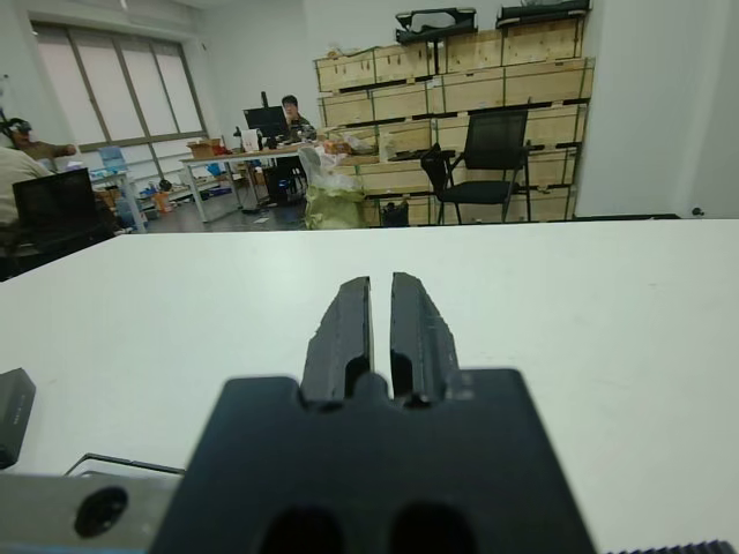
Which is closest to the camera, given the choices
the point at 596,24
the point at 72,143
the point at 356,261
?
the point at 356,261

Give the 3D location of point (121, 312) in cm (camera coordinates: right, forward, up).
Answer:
(-34.4, 45.2, -2.1)

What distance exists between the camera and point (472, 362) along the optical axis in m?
0.292

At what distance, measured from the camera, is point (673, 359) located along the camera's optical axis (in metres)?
0.268

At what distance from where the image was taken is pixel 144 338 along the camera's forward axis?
1.254ft

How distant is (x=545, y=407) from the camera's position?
0.242 metres

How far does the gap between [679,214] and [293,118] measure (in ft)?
11.705

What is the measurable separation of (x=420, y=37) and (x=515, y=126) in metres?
1.057

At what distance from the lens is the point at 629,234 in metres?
0.502

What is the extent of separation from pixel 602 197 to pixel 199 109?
17.879ft

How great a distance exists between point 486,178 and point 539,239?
2187mm

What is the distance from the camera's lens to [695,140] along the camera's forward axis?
201.0cm

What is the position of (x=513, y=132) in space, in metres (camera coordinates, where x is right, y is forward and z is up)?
(0.845, 2.194, 1.053)

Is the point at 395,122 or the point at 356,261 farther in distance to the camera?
the point at 395,122

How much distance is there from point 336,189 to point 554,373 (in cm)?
253.3

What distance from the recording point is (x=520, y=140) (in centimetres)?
218.6

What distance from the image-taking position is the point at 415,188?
2.738 metres

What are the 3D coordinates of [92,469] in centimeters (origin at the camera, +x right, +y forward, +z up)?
(-17.6, 20.5, -10.5)

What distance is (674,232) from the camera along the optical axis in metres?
0.492

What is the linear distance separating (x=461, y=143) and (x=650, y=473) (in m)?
2.866

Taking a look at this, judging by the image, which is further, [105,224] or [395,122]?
[395,122]

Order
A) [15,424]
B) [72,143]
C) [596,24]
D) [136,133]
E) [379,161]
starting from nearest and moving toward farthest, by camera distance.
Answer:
[15,424] < [596,24] < [379,161] < [72,143] < [136,133]

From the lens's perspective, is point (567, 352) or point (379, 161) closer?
point (567, 352)
